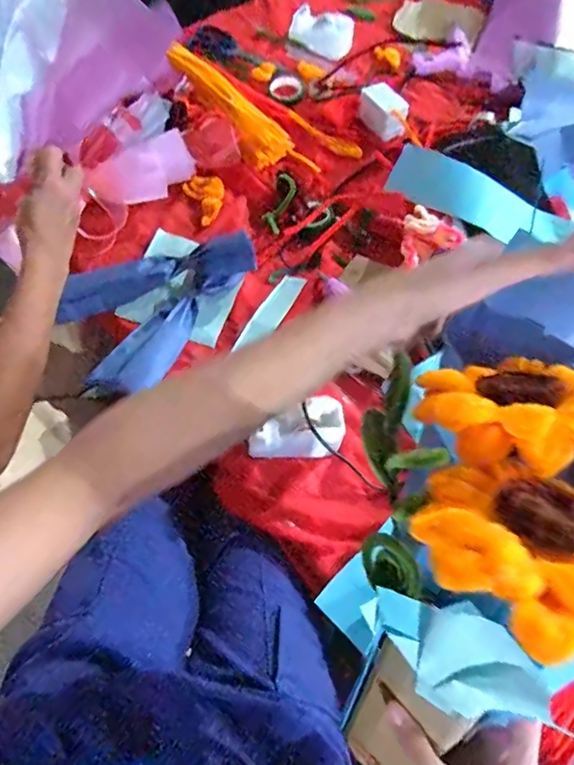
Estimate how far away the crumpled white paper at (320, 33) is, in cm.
83.5
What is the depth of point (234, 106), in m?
0.70
